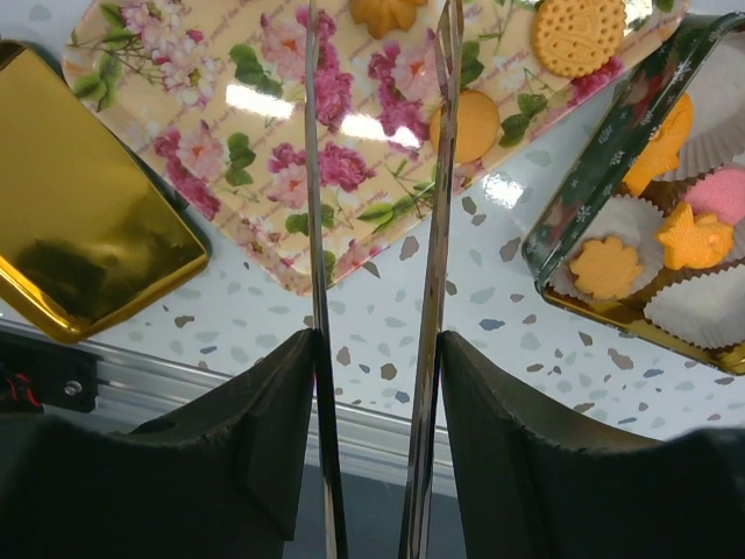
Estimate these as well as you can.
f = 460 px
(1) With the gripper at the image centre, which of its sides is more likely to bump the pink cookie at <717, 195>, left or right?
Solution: right
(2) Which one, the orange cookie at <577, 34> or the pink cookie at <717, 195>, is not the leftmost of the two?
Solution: the pink cookie
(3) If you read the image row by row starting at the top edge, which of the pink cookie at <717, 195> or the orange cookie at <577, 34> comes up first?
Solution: the orange cookie
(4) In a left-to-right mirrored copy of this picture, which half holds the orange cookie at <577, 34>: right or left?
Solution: left
